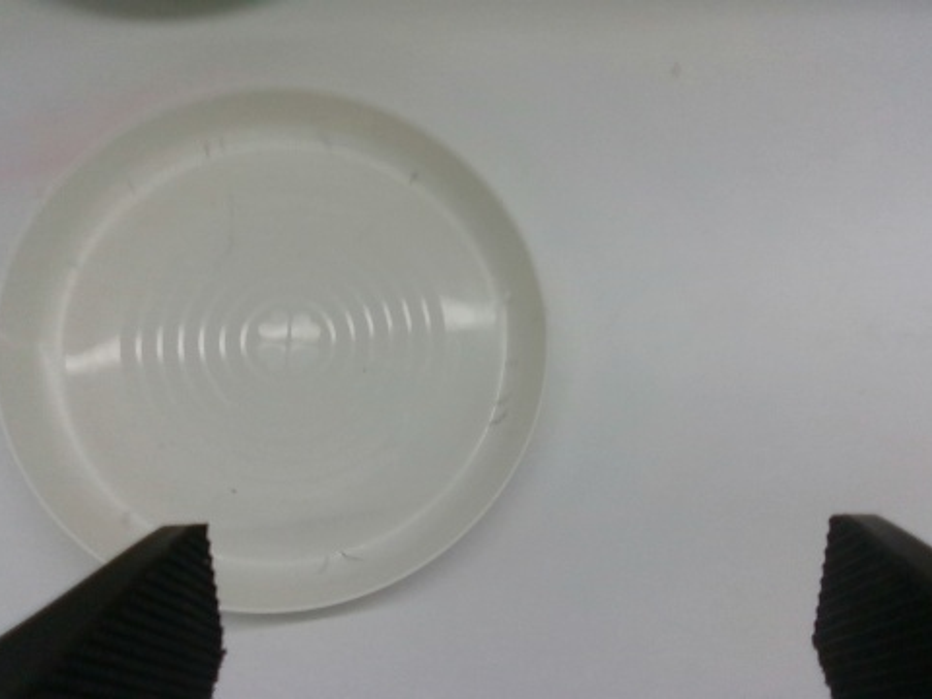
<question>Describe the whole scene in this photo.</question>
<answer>A shiny off-white plate with faint concentric rings and some dark scuff marks lies on a pale surface. Two black, ridged gripper fingers reach in from the bottom corners. Part of a dark green object shows at the top left edge, and the right side is mostly empty.</answer>
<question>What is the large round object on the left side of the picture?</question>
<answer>An off-white plate</answer>
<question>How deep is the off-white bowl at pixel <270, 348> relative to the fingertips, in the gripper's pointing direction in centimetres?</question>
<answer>18.9 centimeters.</answer>
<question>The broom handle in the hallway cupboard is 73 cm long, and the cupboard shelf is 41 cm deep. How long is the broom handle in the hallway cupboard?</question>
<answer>The broom handle is 73 cm long.</answer>
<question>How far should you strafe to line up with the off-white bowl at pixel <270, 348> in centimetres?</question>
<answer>Left by 8.2 centimeters.</answer>
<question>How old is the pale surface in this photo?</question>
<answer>Can't tell from the photo.</answer>
